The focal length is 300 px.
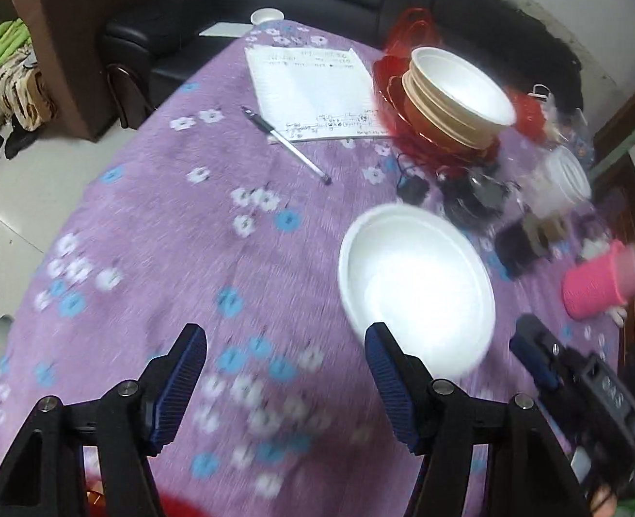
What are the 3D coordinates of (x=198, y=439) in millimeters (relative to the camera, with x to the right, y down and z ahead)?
(-90, 145, 193)

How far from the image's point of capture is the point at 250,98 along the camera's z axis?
1.030 feet

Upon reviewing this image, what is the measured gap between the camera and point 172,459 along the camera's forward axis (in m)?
0.180

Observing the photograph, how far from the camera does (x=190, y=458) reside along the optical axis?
0.185 m

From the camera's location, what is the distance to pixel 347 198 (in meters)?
0.298

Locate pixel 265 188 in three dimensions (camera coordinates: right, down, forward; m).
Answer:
(-0.049, -0.068, 0.280)

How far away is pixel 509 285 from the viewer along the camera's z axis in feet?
1.025

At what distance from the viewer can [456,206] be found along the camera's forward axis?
30.8cm

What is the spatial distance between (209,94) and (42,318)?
0.306m

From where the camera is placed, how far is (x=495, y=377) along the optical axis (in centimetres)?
26.7

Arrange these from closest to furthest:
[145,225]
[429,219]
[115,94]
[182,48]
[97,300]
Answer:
[97,300] < [145,225] < [429,219] < [182,48] < [115,94]

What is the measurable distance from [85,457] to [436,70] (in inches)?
22.02

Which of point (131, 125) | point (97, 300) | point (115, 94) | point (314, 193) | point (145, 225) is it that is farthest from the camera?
point (131, 125)

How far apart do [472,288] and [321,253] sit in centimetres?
14.5

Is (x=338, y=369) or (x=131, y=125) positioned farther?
(x=131, y=125)

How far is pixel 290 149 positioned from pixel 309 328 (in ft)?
0.598

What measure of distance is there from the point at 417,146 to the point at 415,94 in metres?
0.065

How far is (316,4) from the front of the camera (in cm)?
86.1

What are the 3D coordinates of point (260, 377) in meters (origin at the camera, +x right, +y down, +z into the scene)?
(-0.044, 0.095, 0.223)

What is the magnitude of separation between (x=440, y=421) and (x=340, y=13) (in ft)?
4.224

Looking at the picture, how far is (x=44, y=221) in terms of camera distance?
87.5 cm

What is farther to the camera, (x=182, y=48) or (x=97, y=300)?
(x=182, y=48)

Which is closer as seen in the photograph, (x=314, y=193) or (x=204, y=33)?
(x=314, y=193)
